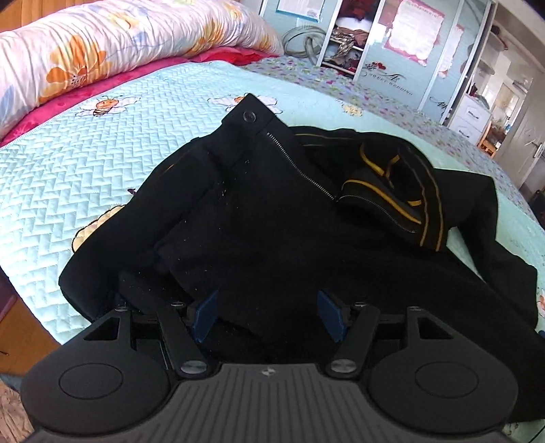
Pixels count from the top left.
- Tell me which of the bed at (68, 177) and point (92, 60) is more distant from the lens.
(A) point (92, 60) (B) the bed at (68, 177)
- A
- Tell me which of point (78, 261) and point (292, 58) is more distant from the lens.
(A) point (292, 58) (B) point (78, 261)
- A
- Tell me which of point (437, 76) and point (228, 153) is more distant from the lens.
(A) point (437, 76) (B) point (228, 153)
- A
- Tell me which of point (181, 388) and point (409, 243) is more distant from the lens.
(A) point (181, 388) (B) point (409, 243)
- B
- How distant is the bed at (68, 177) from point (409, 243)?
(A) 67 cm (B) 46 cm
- B
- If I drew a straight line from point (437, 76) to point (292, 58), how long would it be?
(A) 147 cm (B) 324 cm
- A
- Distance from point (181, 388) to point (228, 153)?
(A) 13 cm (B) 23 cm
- B
